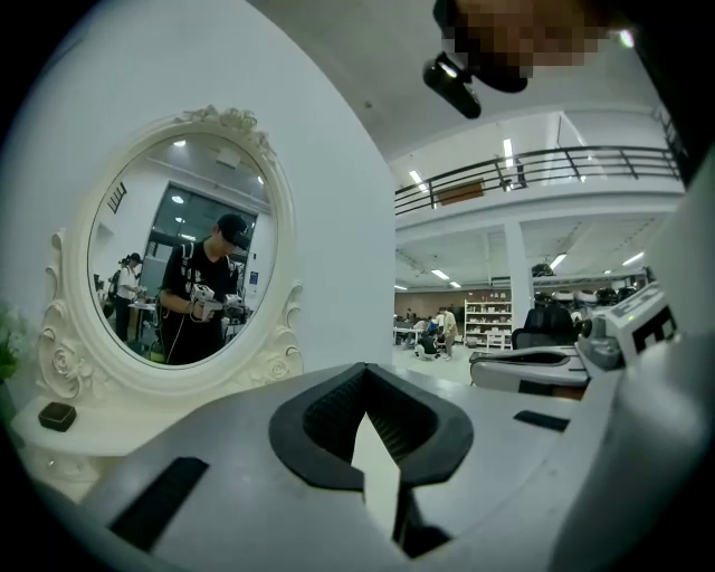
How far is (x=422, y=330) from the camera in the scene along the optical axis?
4.985 m

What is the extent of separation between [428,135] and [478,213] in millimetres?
2596

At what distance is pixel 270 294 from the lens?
38.7 centimetres

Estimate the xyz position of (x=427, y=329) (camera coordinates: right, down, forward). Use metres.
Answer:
(2.102, 1.409, 4.989)

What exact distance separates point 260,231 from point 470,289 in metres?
6.564

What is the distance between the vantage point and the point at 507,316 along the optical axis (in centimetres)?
465.9

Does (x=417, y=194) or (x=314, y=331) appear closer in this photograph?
(x=314, y=331)

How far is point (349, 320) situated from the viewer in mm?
611

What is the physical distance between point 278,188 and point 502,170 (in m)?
3.496

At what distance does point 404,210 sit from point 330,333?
3337mm

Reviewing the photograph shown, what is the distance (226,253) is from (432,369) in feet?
13.933

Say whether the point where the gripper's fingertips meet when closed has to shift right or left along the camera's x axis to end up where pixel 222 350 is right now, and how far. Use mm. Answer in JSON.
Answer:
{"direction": "left", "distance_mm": 315}

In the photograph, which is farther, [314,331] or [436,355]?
[436,355]

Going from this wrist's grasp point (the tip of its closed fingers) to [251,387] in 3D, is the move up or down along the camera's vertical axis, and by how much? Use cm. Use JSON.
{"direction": "down", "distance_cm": 19.1}

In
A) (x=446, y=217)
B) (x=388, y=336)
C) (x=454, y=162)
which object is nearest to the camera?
(x=388, y=336)

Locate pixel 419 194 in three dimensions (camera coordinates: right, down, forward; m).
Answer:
(1.197, -1.810, 3.077)

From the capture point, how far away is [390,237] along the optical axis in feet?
3.035

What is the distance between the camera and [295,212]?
442 millimetres

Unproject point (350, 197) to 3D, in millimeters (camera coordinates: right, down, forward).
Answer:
(-42, -363, 654)

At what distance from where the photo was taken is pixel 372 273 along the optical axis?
2.473ft

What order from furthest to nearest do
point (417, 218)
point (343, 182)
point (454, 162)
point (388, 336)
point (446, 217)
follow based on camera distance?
point (454, 162) > point (417, 218) > point (446, 217) > point (388, 336) > point (343, 182)

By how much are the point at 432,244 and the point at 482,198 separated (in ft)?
3.965

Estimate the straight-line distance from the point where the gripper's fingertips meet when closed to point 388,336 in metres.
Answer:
0.771

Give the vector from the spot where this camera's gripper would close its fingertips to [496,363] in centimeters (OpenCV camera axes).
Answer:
(11.3, 1.7, 0.8)

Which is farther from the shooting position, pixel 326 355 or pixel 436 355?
pixel 436 355

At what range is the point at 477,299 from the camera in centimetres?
524.4

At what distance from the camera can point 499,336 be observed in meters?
4.482
